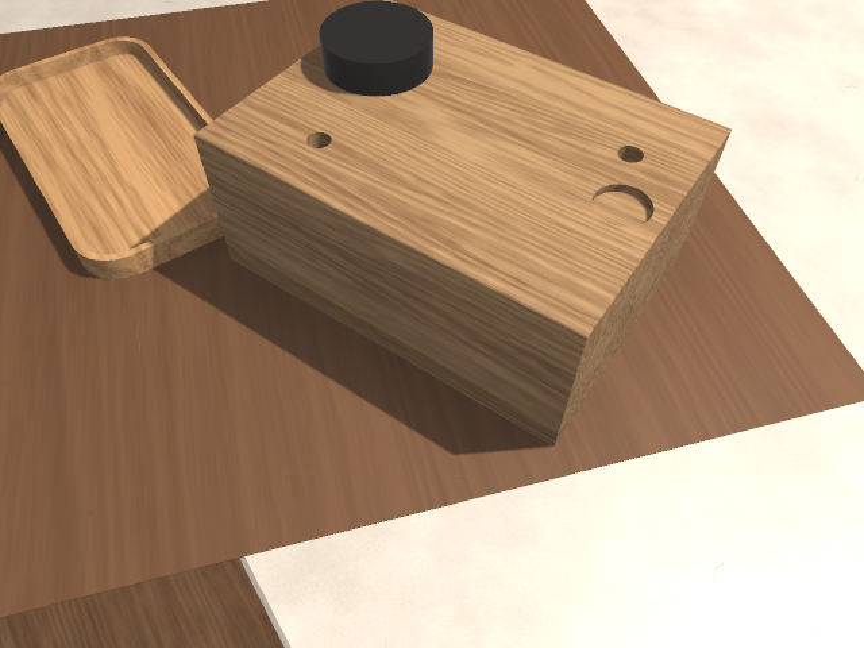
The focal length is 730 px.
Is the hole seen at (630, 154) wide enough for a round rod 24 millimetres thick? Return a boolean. False
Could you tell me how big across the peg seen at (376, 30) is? 52 millimetres
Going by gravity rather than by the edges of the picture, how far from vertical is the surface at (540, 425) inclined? 0 deg
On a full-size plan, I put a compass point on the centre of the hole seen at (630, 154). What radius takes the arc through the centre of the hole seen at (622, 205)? 32 millimetres
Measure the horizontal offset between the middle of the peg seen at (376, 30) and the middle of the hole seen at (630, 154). 126 millimetres
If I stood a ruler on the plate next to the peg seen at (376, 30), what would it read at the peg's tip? 17 millimetres
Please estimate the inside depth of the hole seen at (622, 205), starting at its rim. 4 millimetres
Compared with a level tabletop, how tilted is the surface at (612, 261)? 0 deg
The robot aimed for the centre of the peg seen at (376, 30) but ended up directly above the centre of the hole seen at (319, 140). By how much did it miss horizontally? 61 millimetres
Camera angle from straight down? 37 deg
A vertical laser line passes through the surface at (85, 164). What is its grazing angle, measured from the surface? 90 deg
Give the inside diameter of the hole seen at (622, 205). 24 millimetres
